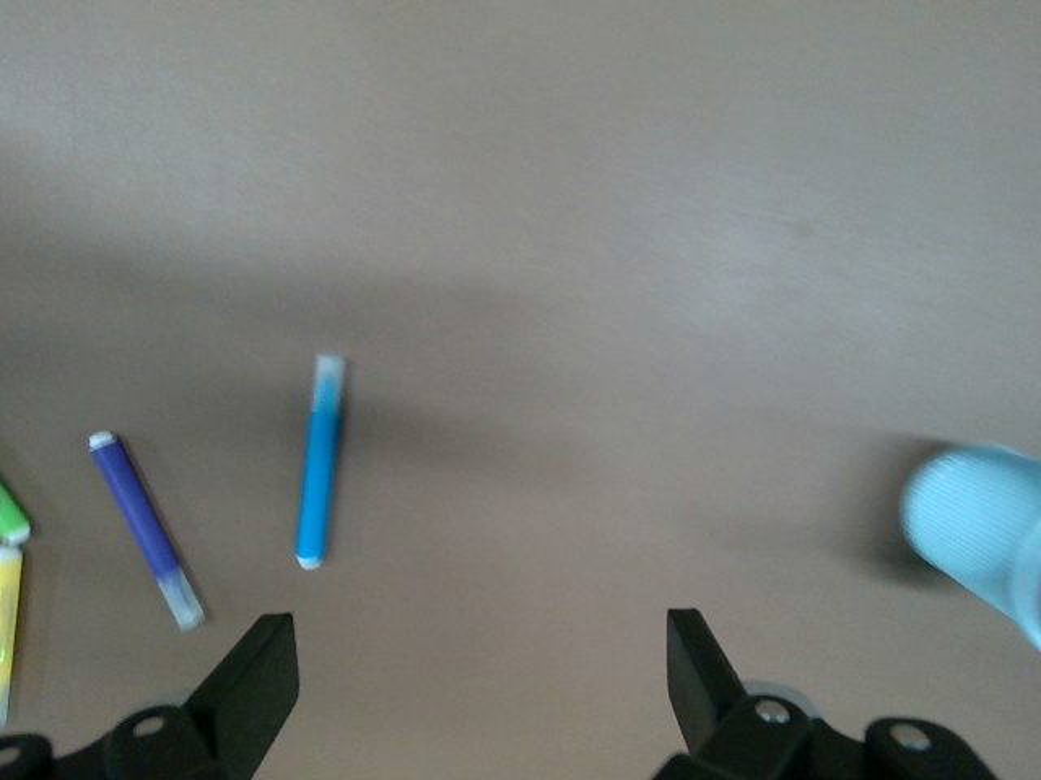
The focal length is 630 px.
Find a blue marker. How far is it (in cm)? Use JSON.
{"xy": [322, 429], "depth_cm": 37.1}
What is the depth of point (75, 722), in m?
0.428
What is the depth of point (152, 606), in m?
0.409
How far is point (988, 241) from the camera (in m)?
0.341
